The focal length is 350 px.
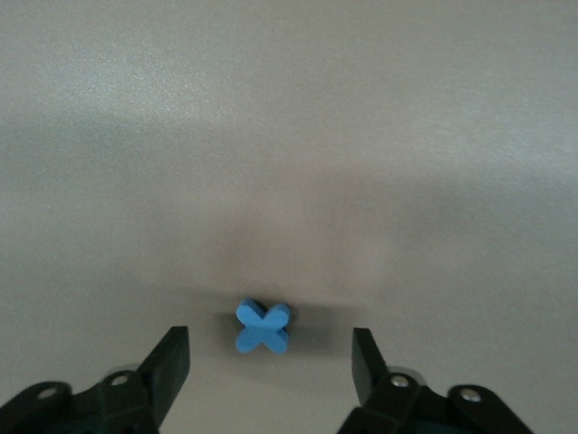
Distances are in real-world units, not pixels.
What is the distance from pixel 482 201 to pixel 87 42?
0.184 metres

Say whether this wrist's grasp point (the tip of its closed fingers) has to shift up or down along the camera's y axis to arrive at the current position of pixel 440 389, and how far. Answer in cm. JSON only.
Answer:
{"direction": "down", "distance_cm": 2.0}

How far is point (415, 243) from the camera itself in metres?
0.156

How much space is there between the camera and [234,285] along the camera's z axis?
0.549 ft

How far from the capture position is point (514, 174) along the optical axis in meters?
0.147

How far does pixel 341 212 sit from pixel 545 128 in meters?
0.090

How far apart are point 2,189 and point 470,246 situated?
22.0 centimetres

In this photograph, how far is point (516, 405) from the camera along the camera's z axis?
168mm

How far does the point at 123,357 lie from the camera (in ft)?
0.590

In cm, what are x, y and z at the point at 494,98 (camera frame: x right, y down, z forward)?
(8.3, -5.0, 14.2)

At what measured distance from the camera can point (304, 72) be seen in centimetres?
14.6

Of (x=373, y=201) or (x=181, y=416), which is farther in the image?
(x=181, y=416)

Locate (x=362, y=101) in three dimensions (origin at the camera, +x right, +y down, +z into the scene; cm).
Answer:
(3.0, -5.0, 14.6)

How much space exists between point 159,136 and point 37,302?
4.28 inches

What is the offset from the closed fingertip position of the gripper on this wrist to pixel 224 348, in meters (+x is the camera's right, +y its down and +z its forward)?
(-0.023, 0.001, 0.010)

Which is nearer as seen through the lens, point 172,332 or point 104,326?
point 172,332

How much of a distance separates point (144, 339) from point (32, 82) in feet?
0.428

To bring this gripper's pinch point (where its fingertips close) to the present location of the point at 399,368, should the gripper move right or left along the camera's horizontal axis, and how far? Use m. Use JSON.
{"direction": "right", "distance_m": 0.063}

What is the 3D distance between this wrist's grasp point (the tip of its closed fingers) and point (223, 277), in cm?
4.2

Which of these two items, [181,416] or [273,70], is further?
[181,416]

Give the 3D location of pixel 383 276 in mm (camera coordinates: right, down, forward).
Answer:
(42, 25, 161)

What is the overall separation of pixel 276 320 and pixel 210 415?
70 millimetres

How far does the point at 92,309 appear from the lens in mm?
176

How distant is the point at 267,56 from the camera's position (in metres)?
0.145

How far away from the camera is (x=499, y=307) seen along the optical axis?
0.160m
